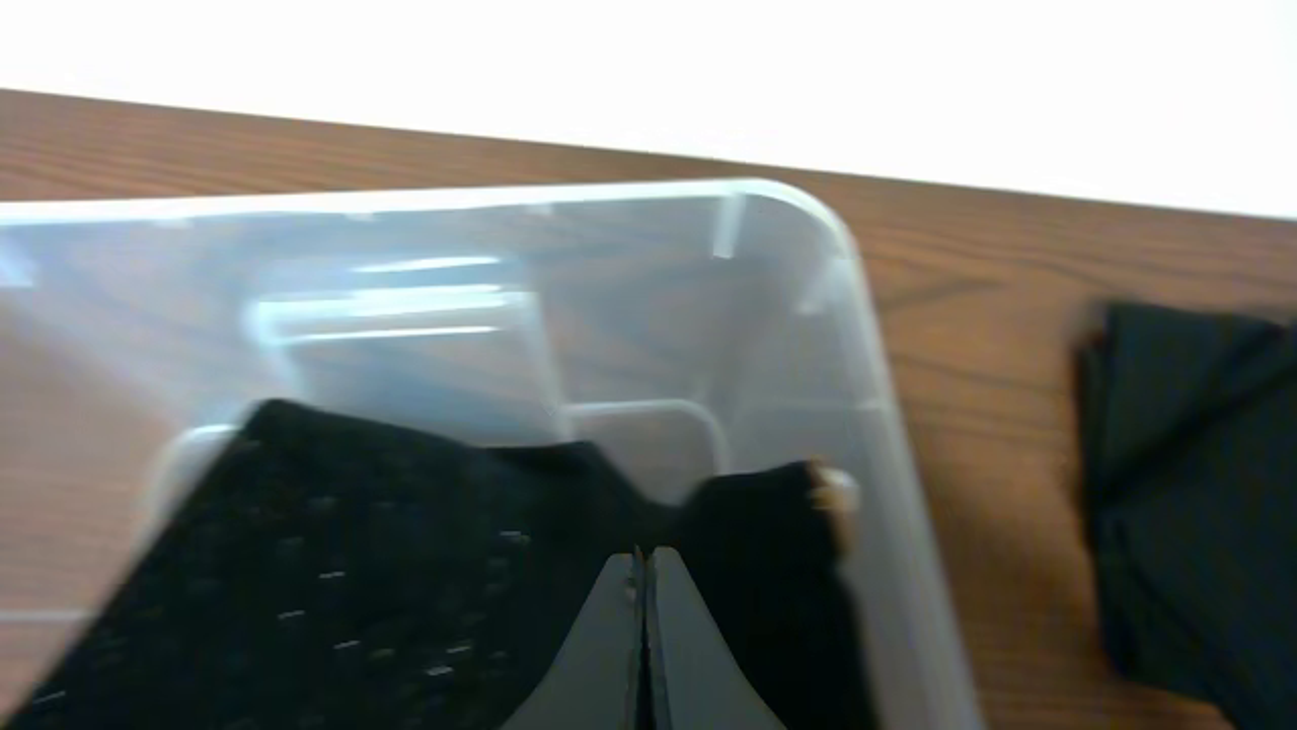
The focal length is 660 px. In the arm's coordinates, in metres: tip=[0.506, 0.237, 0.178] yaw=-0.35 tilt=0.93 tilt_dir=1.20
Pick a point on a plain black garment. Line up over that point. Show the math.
Plain black garment: pixel (1186, 374)
Where the gripper would land: (629, 679)
Error right in the picture ~ 0.267 m
Error up in the picture ~ 0.136 m
Picture right, in the arm's axes = (cos(yaw), sin(yaw)) = (cos(-0.35), sin(-0.35)) = (0.939, -0.343)
Picture up, in the arm's axes = (-sin(yaw), cos(yaw)) = (0.343, 0.939)
Move = error right * picture right + error up * picture up = 0.267 * (0.939, -0.343) + 0.136 * (0.343, 0.939) = (0.297, 0.036) m
New position = tip + move = (0.506, 0.237) + (0.297, 0.036) = (0.803, 0.273) m
Length of the move = sqrt(0.297**2 + 0.036**2) = 0.299 m
Lined up already (within 0.02 m)? 0.299 >= 0.02, so no
